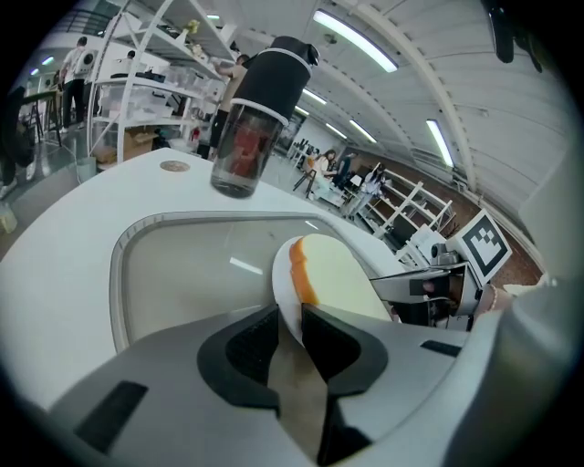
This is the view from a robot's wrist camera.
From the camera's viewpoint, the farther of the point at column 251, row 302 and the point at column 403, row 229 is the point at column 403, row 229.
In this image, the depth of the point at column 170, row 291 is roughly 8.1 cm.
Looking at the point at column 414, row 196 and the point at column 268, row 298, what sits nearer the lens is the point at column 268, row 298.
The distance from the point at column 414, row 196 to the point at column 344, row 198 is 206.3 cm.
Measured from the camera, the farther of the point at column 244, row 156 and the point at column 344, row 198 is the point at column 344, row 198.
